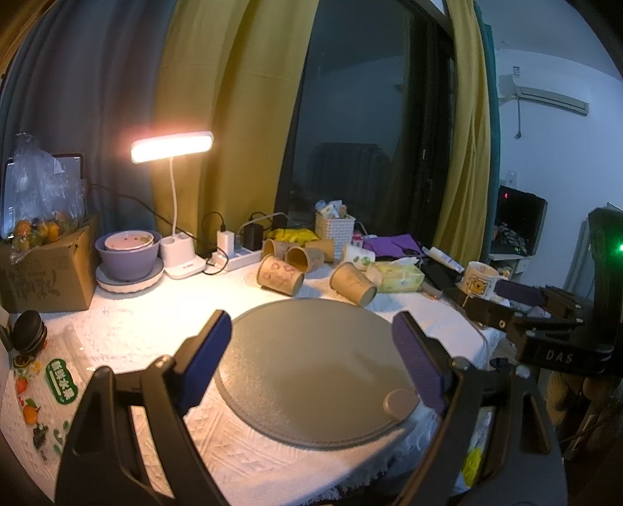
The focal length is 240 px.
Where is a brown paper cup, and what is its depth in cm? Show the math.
Location: (347, 280)
Edges: (334, 270), (373, 298)
Apparent span = sqrt((373 - 334)^2 + (298 - 270)^2) = 48 px
Physical span: about 9.9 cm
Depth = focal length * physical span / apparent span = 240 * 9.9 / 48 = 49.5 cm
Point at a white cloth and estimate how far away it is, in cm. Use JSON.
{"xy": [122, 332], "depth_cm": 28.0}
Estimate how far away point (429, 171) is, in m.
1.120
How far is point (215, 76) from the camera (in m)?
0.407
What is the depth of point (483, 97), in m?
0.861
